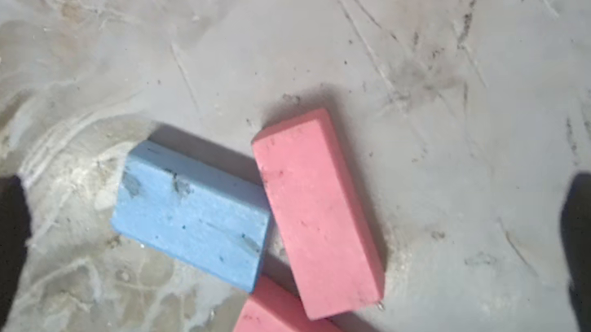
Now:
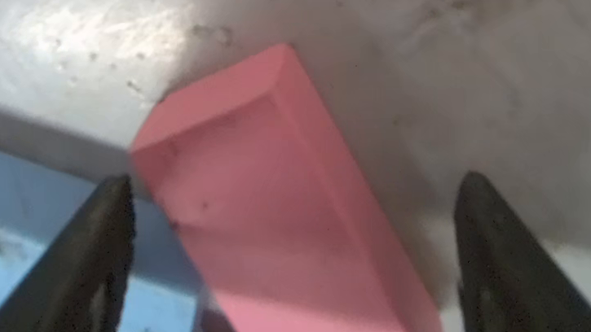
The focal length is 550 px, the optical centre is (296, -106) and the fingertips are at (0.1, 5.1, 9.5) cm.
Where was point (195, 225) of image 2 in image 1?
[275, 192]
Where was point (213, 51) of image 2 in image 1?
[290, 108]
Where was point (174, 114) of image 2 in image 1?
[270, 135]
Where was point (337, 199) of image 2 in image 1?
[343, 188]
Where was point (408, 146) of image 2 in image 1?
[375, 168]
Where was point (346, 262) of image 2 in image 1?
[341, 210]
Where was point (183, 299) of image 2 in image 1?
[264, 223]
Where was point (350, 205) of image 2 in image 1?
[348, 191]
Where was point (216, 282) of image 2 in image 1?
[281, 220]
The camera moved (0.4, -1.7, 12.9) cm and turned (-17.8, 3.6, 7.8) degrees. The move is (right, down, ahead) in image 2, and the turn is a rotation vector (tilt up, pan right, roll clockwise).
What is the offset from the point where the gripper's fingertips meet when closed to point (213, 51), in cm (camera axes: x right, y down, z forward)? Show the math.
Match in image 1: (290, 108)
Lens distortion: small, but non-square pixels can throw off triangulation
Estimated depth ≈ 9.8 cm
Right of the camera ≈ -1.5 cm
Down from the camera ≈ 2.6 cm
From the fingertips = (right, down, depth) - fingertips = (-1.5, 2.6, 9.8) - (0.1, 5.1, 9.5) = (-1.6, -2.5, 0.3) cm
Between the fingers? no
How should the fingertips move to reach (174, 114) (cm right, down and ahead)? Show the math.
Match in image 1: (270, 135)
Lens distortion: small, but non-square pixels can throw off triangulation
Estimated depth ≈ 9.2 cm
Right of the camera ≈ -2.0 cm
Down from the camera ≈ 3.4 cm
From the fingertips = (right, down, depth) - fingertips = (-2.0, 3.4, 9.2) - (0.1, 5.1, 9.5) = (-2.1, -1.7, -0.3) cm
Between the fingers? maybe
